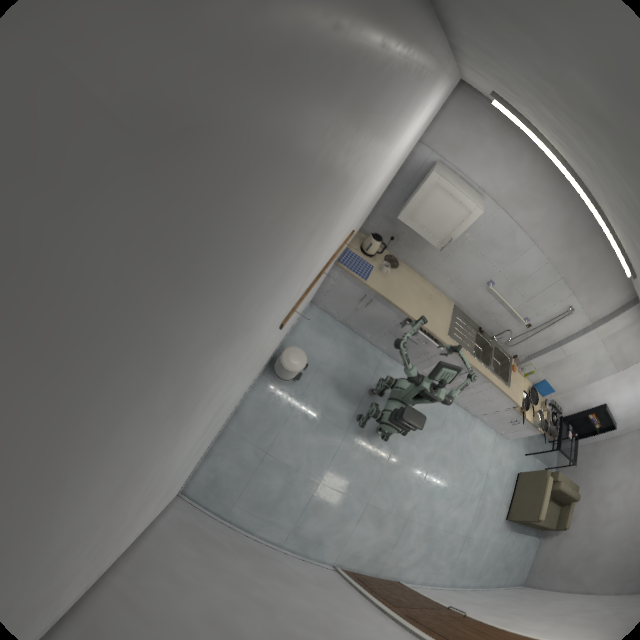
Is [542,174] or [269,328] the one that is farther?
[542,174]

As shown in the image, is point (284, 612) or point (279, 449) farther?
point (279, 449)

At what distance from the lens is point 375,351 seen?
10.307ft

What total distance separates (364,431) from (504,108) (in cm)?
290.2

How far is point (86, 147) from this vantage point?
0.181 ft

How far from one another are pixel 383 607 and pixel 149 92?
2.486m

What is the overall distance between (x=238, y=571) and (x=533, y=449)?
5.165 meters

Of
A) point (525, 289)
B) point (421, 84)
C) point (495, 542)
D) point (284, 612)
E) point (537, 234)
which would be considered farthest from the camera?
point (495, 542)

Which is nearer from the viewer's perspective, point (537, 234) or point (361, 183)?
point (361, 183)

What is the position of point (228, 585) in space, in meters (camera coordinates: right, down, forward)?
(-0.463, 1.344, 0.799)

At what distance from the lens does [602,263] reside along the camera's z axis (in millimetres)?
1427

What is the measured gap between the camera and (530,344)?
2.564 m

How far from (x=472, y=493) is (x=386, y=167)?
3.942 metres

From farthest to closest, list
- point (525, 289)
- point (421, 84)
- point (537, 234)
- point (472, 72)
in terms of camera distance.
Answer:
point (525, 289), point (537, 234), point (472, 72), point (421, 84)

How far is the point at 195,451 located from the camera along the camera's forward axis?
115.5 cm

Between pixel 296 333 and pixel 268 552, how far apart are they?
2.238 metres

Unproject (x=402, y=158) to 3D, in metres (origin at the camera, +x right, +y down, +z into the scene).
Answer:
(0.574, -1.123, 1.548)

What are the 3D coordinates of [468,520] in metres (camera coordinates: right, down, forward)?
(2.032, 2.743, 2.490)

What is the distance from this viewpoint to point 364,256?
102.56 inches

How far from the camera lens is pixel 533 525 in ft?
7.759

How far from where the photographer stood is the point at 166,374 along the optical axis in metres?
0.278

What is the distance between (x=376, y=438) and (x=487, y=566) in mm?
3175

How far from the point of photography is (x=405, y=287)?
261.7cm
